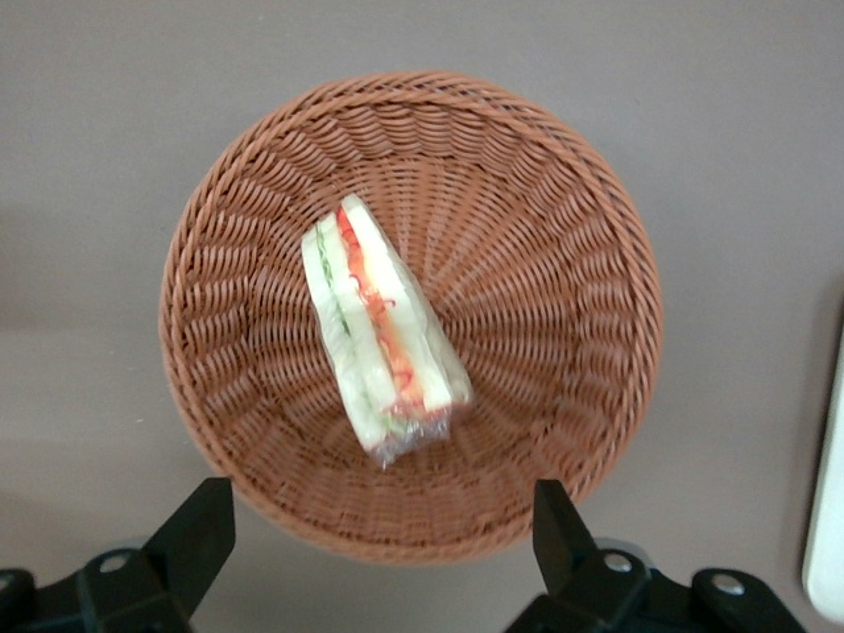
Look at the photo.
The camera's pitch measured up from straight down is 10°.
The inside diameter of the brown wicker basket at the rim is 27.3 cm.
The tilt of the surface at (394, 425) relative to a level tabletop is 11°.
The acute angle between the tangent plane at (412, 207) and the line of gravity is 78°.
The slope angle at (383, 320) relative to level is 43°.
